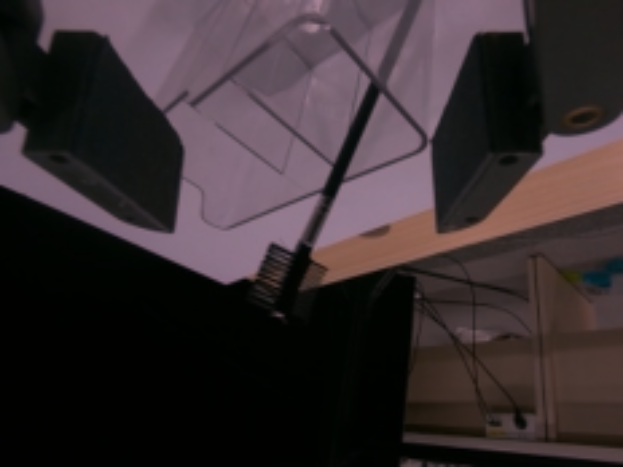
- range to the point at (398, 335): 149 cm
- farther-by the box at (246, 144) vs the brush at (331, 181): 3 cm
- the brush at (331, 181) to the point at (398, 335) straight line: 141 cm
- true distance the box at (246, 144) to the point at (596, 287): 197 cm
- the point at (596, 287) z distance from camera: 170 cm
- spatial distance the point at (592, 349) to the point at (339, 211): 133 cm
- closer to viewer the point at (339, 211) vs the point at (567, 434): the point at (339, 211)
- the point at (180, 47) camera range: 26 cm
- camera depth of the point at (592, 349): 129 cm
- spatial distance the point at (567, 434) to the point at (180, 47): 149 cm
